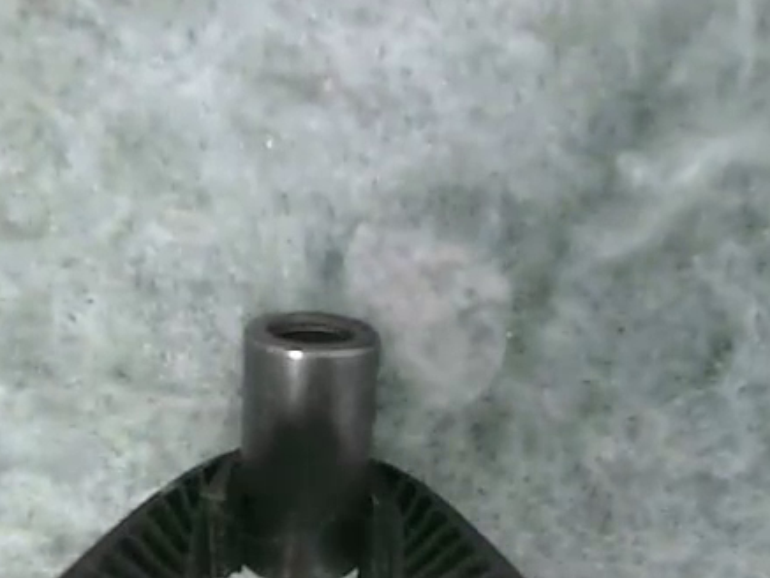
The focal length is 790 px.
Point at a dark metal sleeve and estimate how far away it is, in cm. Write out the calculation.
Location: (310, 362)
Edge pixels: (241, 445), (368, 450)
Span in the image = √((368 − 241)² + (450 − 445)²) = 127 px
Physical span ≈ 1.8 cm
Depth = focal length × physical span / span in the image = 790 × 1.8 / 127 = 11.2 cm
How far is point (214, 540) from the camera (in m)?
0.11
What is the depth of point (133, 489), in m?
0.13
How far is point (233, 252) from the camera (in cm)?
12.7
